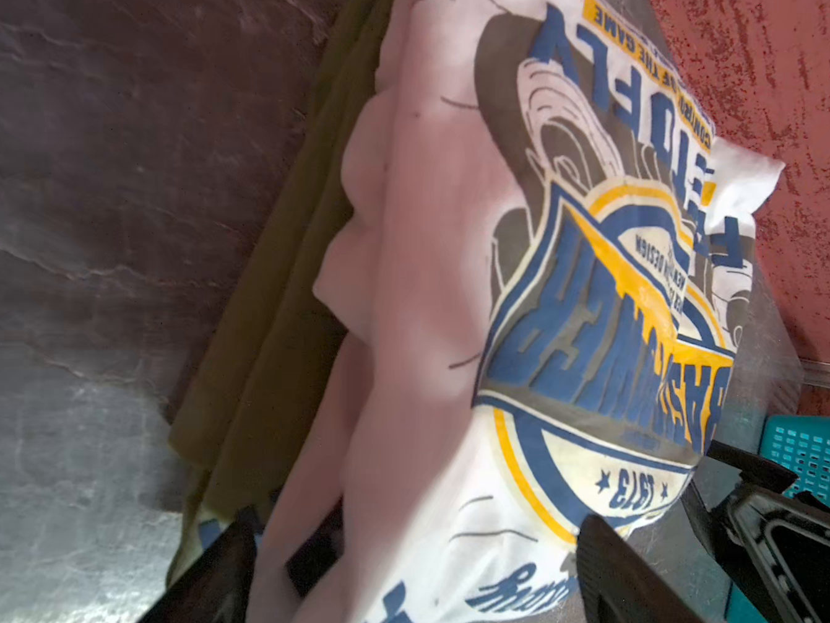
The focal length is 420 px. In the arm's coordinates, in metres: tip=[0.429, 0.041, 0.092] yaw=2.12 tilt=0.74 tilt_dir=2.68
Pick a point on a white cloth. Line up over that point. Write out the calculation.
White cloth: pixel (533, 280)
Where the gripper would land: (412, 543)
Offset right in the image ≈ 0.036 m
Offset up in the image ≈ 0.054 m
Image right, in the arm's axes = (cos(yaw), sin(yaw)) = (cos(2.12), sin(2.12)) = (-0.522, 0.853)
Image up, in the arm's axes = (-sin(yaw), cos(yaw)) = (-0.853, -0.522)
Move = offset right × image right + offset up × image up = 0.036 × (-0.522, 0.853) + 0.054 × (-0.853, -0.522) = (-0.065, 0.003) m
Goal = tip + move = (0.429, 0.041) + (-0.065, 0.003) = (0.364, 0.044) m
Distance to move = √((-0.065)² + 0.003²) = 0.065 m
Lined up before moving (within 0.02 m)? 0.065 ≥ 0.02, so no
